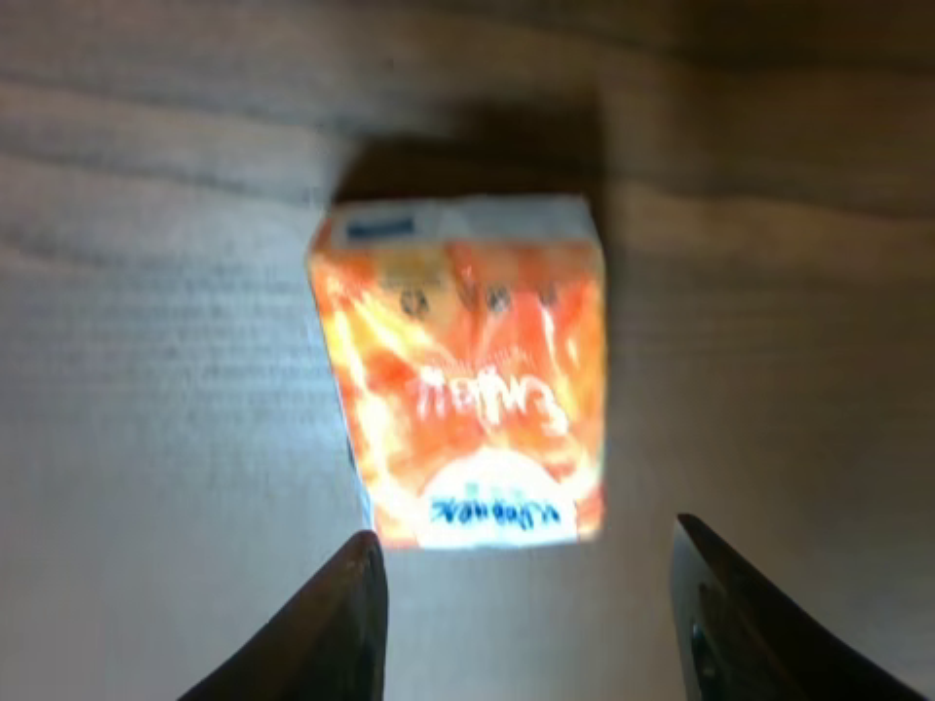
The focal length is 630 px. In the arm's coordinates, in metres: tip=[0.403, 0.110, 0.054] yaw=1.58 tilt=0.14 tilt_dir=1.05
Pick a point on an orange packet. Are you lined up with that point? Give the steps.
Orange packet: pixel (454, 281)
Spot straight below the gripper: (493, 451)
Error right in the picture ≈ -0.006 m
Error up in the picture ≈ 0.034 m
Picture right, in the arm's axes = (cos(yaw), sin(yaw)) = (cos(1.58), sin(1.58)) = (-0.009, 1.000)
Picture up, in the arm's axes = (-sin(yaw), cos(yaw)) = (-1.000, -0.009)
Move = error right × picture right + error up × picture up = -0.006 × (-0.009, 1.000) + 0.034 × (-1.000, -0.009) = (-0.034, -0.006) m
New position = tip + move = (0.403, 0.110) + (-0.034, -0.006) = (0.369, 0.104) m
Length of the move = √((-0.034)² + (-0.006)²) = 0.035 m
Lined up (within 0.02 m)? 0.035 ≥ 0.02, so no
